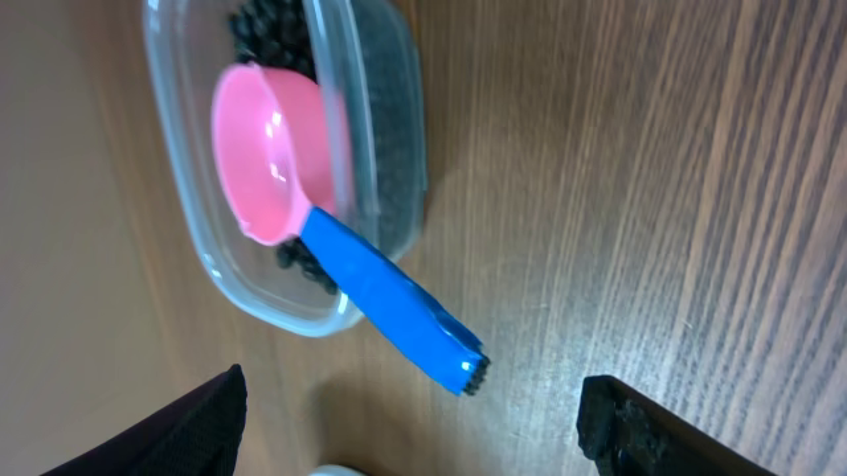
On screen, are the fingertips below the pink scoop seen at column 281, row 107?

yes

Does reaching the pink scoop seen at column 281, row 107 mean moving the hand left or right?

left

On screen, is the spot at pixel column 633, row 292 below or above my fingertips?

above

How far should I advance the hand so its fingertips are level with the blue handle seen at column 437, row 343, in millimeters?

~29 millimeters

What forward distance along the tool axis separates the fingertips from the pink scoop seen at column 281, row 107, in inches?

~3.9 inches

